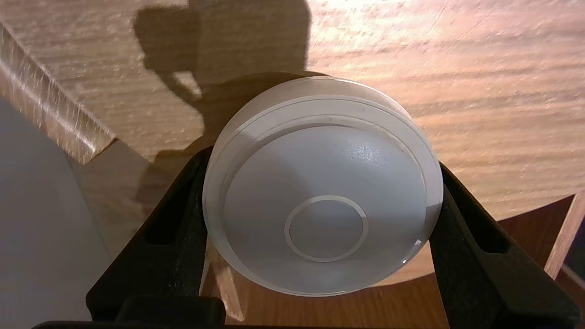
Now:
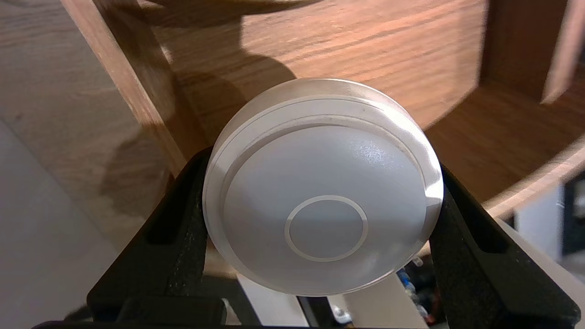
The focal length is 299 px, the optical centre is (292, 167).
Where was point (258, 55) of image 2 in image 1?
hidden
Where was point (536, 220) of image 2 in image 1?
out of view
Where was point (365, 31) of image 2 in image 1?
hidden
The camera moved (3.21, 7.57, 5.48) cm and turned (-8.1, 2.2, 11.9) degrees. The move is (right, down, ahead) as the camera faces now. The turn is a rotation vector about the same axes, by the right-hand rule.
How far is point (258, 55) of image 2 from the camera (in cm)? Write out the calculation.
In image 1: hidden, so can't triangulate
Depth by eye ≈ 22.6 cm
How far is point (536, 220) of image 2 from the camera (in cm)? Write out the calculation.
In image 1: out of view, so can't triangulate
Depth by eye ≈ 34.6 cm
